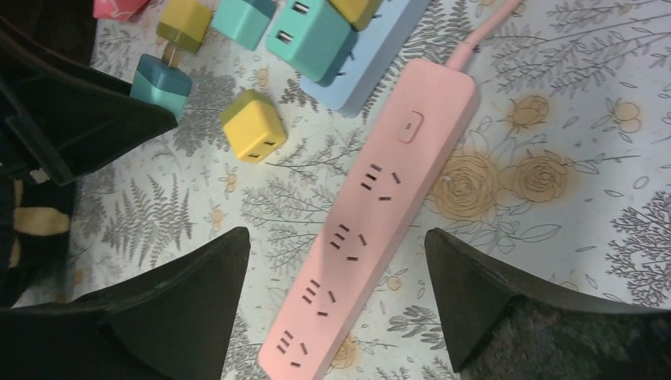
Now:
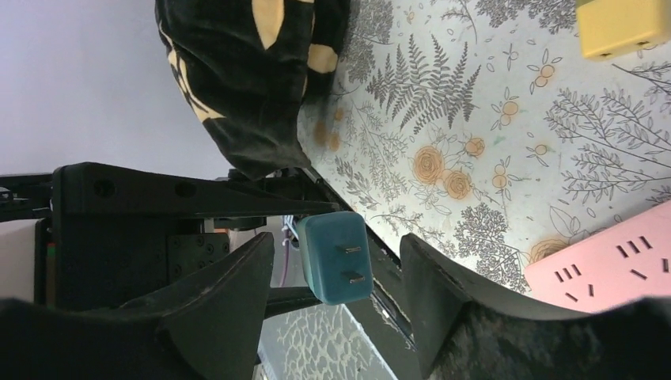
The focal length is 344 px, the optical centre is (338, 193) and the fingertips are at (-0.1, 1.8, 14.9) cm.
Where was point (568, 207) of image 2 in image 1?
[279, 282]
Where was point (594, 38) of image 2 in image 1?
[238, 145]
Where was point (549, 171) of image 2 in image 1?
[258, 257]
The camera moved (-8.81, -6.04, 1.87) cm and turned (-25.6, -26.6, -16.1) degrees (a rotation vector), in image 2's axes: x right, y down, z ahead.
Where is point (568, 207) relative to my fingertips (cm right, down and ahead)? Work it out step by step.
Same point in image 1: (279, 282)
Lens distortion: small
With the camera's turn undone = (279, 282) rotated by (25.6, 26.6, 16.1) degrees = (442, 128)
Parallax in x = 442 - 568 = -126 px
Pixels from centre = 442 - 338 = 104 px
Depth = (focal length * move right - pixels from centre * move ahead) / parallax = (344 * (-8.81) - 104 * 1.87) / (-126) = (-3030.64 - 194.48) / (-126) = -3225.12 / (-126) = 25.6 cm
Right of the camera: about 17.3 cm
Down from the camera: about 1.0 cm
From the fingertips = (right, down, depth) - fingertips = (17.3, 1.0, 25.6) - (-0.1, 1.8, 14.9) = (17.4, -0.8, 10.7) cm
Between the fingers? no
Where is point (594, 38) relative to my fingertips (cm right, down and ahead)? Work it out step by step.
Same point in image 1: (238, 145)
Lens distortion: small
With the camera's turn undone = (238, 145) rotated by (25.6, 26.6, 16.1) degrees = (444, -41)
Parallax in x = 444 - 594 = -150 px
Pixels from centre = 444 - 338 = 106 px
Depth = (focal length * move right - pixels from centre * move ahead) / parallax = (344 * (-8.81) - 106 * 1.87) / (-150) = (-3030.64 - 198.22) / (-150) = -3228.86 / (-150) = 21.5 cm
Right of the camera: about 16.3 cm
Down from the camera: about -9.9 cm
From the fingertips = (right, down, depth) - fingertips = (16.3, -9.9, 21.5) - (-0.1, 1.8, 14.9) = (16.4, -11.7, 6.6) cm
Between the fingers? no
